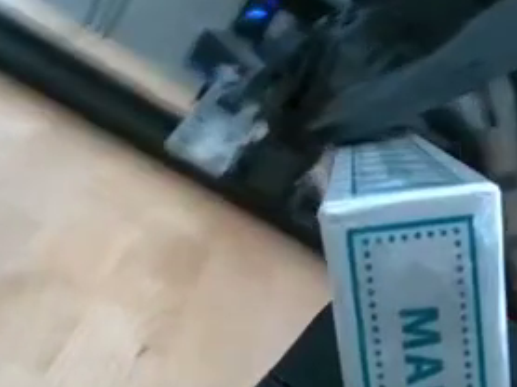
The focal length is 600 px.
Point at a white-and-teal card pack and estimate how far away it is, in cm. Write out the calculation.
Position in the image: (410, 216)
Endpoints: (339, 345), (504, 337)
Span in pixels = √((504 - 339)² + (345 - 337)²) = 165 px
Real span ≈ 1.8 cm
Depth = focal length × real span / span in pixels = 600 × 1.8 / 165 = 6.5 cm
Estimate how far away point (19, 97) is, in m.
0.43
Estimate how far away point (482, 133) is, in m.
0.18
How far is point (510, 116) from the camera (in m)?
0.18
